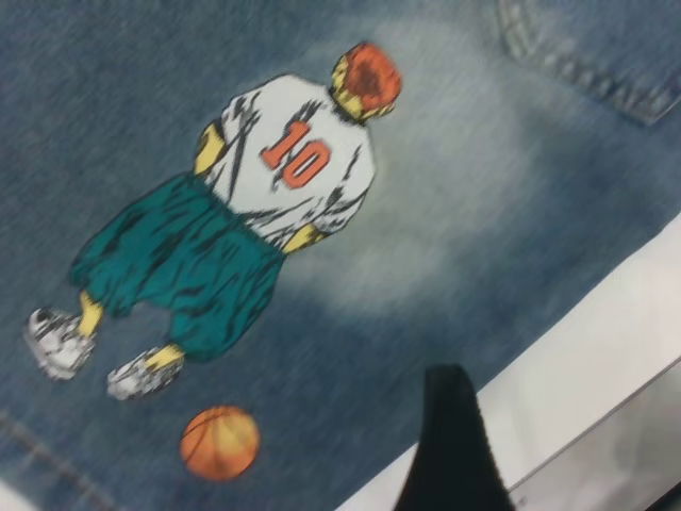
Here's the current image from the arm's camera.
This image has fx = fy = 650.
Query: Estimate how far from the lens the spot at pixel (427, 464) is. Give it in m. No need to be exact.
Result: Approximately 0.09 meters
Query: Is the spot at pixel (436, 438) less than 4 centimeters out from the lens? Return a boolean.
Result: False
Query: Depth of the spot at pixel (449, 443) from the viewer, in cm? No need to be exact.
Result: Approximately 10 centimeters
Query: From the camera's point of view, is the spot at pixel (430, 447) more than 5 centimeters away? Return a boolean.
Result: True
